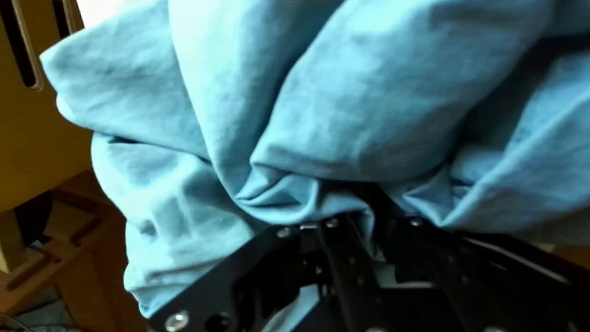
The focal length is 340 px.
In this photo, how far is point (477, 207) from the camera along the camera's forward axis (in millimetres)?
101

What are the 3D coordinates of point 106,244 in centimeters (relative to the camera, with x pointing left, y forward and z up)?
(71.5, 127.2, -28.9)

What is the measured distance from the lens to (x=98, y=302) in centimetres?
130.6

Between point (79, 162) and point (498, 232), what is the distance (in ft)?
1.331

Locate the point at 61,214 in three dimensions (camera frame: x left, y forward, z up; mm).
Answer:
(857, 1230, -170)

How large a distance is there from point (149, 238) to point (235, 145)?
0.059 m

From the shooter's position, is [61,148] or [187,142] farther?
[61,148]

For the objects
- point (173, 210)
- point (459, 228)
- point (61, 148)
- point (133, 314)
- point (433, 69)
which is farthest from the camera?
point (133, 314)

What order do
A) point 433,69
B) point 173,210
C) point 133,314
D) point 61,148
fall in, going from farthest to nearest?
point 133,314, point 61,148, point 173,210, point 433,69

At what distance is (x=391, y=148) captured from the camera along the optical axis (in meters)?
0.104

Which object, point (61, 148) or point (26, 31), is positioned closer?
point (26, 31)

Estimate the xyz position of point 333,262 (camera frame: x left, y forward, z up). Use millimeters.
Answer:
(-10, 97, -27)

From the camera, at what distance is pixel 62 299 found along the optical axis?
113.6cm

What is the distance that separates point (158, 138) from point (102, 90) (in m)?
0.029

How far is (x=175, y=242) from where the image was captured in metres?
0.134

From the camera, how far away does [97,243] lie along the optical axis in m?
1.220

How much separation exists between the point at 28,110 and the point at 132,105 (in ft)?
0.837

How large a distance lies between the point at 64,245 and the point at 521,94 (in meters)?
1.380

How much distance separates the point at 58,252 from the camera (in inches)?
44.00

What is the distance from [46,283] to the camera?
41.28 inches

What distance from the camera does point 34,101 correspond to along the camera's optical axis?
0.315 metres

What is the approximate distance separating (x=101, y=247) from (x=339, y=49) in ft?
4.614

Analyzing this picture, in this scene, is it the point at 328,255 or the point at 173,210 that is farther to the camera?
the point at 173,210
